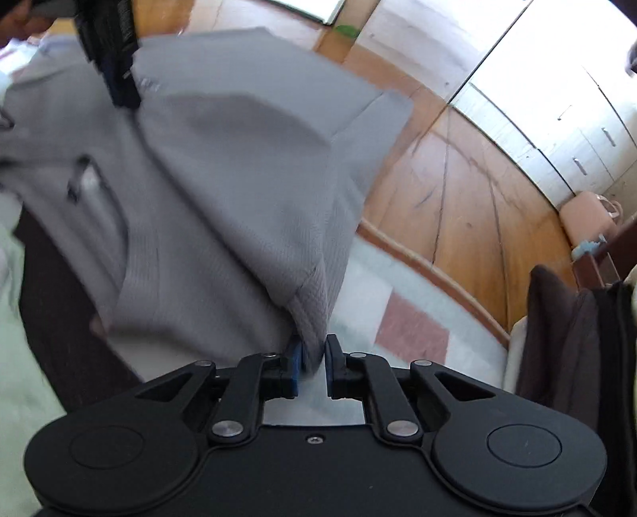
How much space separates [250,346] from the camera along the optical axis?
0.146 meters

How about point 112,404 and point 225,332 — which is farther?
point 225,332

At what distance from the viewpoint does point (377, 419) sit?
0.062m

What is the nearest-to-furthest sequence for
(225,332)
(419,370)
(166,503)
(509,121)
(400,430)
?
(166,503) → (400,430) → (419,370) → (225,332) → (509,121)

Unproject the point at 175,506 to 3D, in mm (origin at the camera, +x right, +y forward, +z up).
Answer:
(-23, 34, -37)

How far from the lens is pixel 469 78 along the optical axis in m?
0.816

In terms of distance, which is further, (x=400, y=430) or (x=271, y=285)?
(x=271, y=285)

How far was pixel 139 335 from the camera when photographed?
0.134 meters

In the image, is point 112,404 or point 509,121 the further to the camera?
point 509,121

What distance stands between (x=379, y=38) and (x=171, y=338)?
1206 mm

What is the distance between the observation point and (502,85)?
773 millimetres

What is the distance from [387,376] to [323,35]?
106.8cm

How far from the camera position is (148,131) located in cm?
18.2

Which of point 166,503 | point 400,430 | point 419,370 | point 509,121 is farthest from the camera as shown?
point 509,121

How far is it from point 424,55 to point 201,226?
113.0 centimetres

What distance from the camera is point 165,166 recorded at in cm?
16.8

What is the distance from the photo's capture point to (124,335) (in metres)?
0.132

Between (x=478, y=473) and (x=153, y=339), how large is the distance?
0.149 metres

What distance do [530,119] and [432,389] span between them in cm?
124.2

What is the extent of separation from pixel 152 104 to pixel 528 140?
123.6 cm

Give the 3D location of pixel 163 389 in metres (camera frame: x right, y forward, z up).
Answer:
(-0.045, 0.075, -0.032)

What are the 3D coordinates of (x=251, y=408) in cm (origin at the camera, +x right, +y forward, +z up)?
(-1.6, 6.5, -3.1)

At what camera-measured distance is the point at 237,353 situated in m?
0.144
